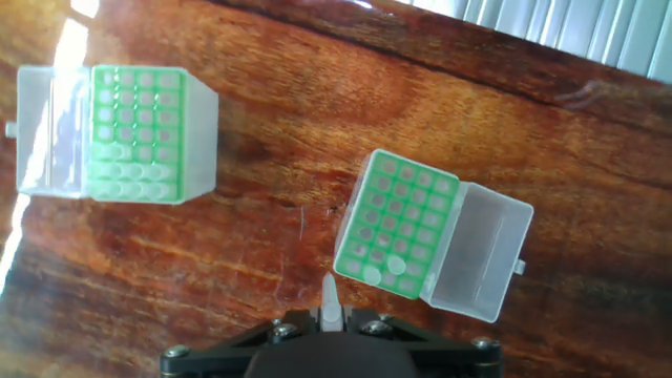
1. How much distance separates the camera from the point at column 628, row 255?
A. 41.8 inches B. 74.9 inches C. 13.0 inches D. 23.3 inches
D
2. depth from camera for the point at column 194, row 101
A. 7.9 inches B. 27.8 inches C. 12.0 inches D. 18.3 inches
D
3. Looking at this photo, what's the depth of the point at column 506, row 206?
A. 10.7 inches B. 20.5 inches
B
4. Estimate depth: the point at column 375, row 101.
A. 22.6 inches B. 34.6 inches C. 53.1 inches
A
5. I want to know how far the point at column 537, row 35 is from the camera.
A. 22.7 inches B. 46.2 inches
A
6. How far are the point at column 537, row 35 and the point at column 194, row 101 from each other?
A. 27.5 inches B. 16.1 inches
B
